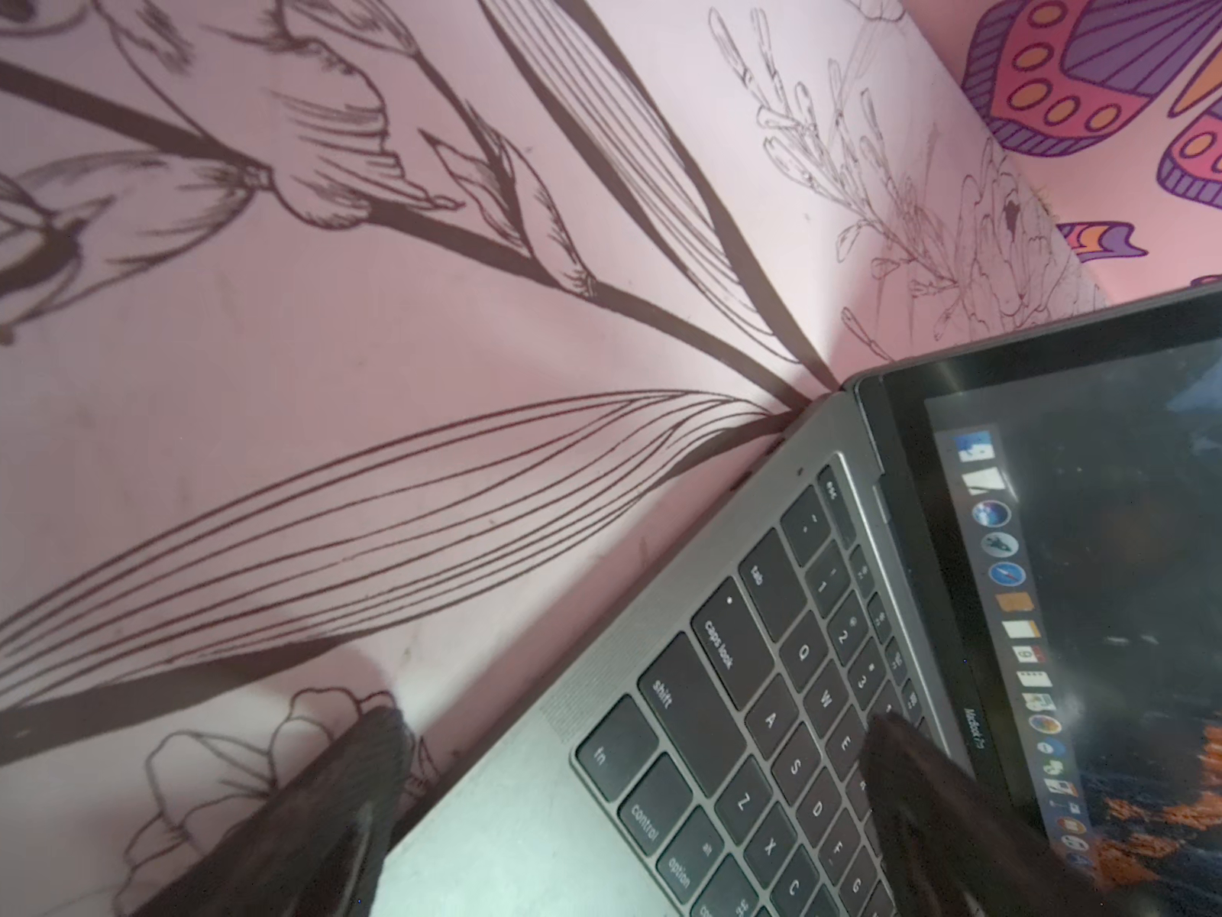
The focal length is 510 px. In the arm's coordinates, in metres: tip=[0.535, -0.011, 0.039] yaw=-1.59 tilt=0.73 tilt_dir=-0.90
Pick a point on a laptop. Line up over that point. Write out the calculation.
Laptop: at (515, 826)
Spot straight below the gripper: (590, 699)
Gap right in the picture ≈ -0.017 m
Gap up in the picture ≈ -0.019 m
Picture right, in the arm's axes = (cos(yaw), sin(yaw)) = (cos(-1.59), sin(-1.59)) = (-0.019, -1.000)
Picture up, in the arm's axes = (-sin(yaw), cos(yaw)) = (1.000, -0.019)
Move = gap right · picture right + gap up · picture up = -0.017 · (-0.019, -1.000) + (-0.019) · (1.000, -0.019) = (-0.019, 0.017) m
Target = tip + move = (0.535, -0.011) + (-0.019, 0.017) = (0.516, 0.006) m
Length of the move = √((-0.019)² + 0.017²) = 0.025 m
Lined up before moving (within 0.02 m)? 0.025 ≥ 0.02, so no
